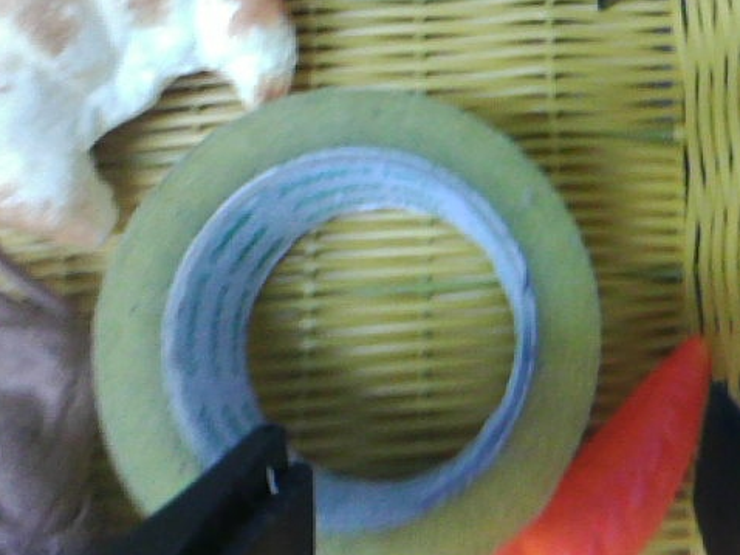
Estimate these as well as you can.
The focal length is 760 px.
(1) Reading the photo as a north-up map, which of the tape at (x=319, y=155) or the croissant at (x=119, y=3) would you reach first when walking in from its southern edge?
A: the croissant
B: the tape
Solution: B
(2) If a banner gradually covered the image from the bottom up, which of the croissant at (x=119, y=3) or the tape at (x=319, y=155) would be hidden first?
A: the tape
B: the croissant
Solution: A
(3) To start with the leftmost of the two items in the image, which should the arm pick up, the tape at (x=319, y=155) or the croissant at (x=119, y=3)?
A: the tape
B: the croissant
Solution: B
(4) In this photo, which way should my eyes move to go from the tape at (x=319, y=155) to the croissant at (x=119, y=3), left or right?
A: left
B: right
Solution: A
